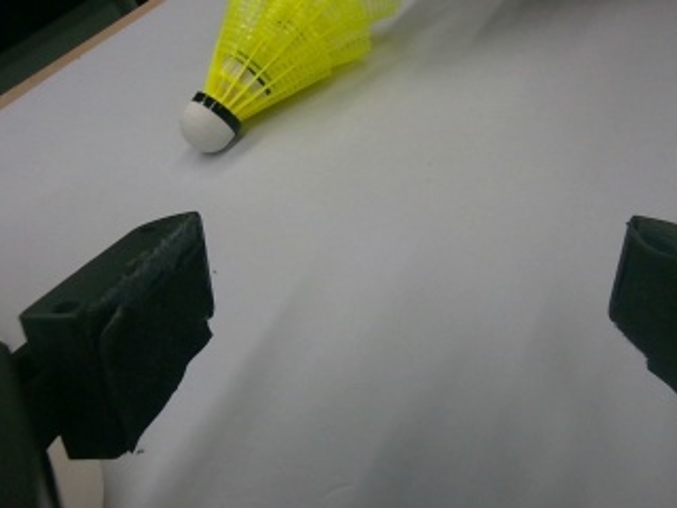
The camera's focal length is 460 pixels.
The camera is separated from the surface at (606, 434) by 11.0 centimeters.
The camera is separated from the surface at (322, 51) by 24.0 centimeters.
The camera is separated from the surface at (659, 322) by 7.5 centimeters.
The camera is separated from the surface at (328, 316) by 15.9 centimeters.
